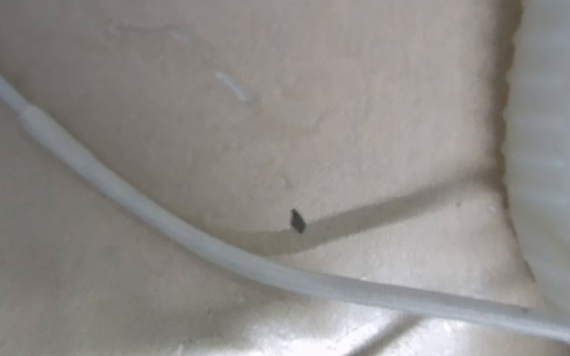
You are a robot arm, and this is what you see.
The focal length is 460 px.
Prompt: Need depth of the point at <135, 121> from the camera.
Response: 0.104 m

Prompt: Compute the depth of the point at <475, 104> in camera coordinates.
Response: 0.108 m

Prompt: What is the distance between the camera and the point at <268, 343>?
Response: 0.116 m

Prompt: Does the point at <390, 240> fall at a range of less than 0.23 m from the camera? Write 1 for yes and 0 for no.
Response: 1

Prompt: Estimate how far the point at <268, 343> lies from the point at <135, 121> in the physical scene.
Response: 0.060 m

